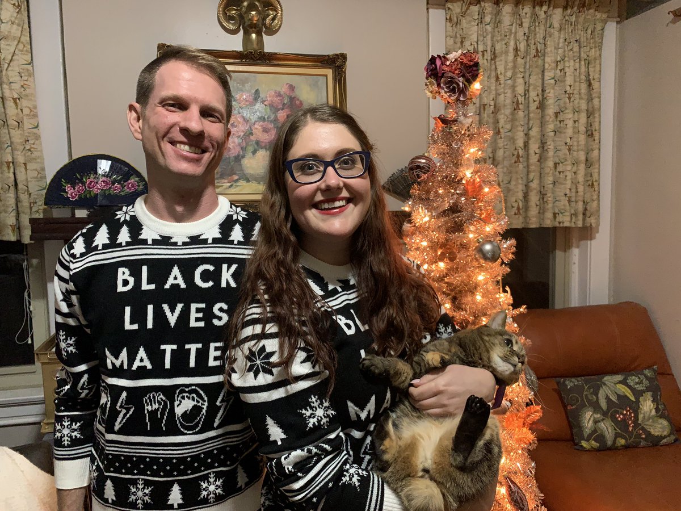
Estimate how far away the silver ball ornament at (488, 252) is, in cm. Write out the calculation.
Endpoints: (476, 251), (501, 251)
True size ≈ 10.6 cm
Size in pixels = 501 − 476 = 25 px
Focal length ≈ 430 px
Distance from the camera = focal length × true size ÷ size in pixels = 430 × 10.6 ÷ 25 = 182.3 cm
